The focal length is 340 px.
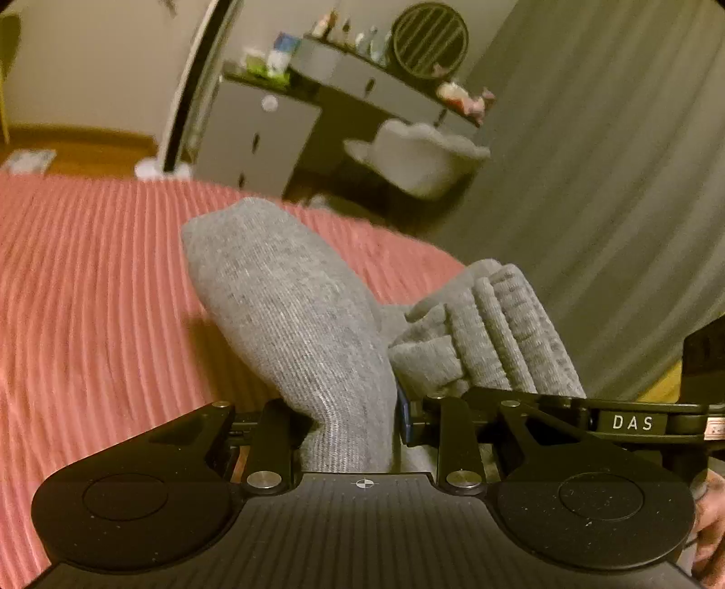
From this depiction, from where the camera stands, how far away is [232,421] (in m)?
0.09

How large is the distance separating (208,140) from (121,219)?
1018 millimetres

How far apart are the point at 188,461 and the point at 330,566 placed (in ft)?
0.13

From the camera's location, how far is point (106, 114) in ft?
3.54

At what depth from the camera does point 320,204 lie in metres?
1.64

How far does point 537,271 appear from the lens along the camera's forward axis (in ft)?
3.97

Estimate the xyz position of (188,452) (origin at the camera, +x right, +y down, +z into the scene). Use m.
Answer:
(-0.040, 0.035, 0.064)

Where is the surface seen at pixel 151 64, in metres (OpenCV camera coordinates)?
(-0.956, -1.059, 1.017)

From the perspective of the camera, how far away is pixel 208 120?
1.04 m

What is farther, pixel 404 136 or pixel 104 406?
pixel 404 136

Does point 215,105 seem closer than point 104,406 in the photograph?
No

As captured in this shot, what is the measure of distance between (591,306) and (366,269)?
98.8 cm

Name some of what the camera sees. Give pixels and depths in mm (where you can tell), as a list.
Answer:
- grey pants [290,308]
- pink ribbed bedspread [91,281]: 223 mm
- white chair [421,153]: 1186 mm
- bunched ribbed waistband [493,335]
- grey curtain [611,181]: 946 mm
- grey cabinet [254,132]: 1145 mm

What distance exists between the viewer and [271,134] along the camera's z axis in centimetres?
117.7

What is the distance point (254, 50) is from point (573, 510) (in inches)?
66.51

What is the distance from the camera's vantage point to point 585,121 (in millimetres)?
1008

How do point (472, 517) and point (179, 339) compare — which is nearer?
point (472, 517)

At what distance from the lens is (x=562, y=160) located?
1.11m
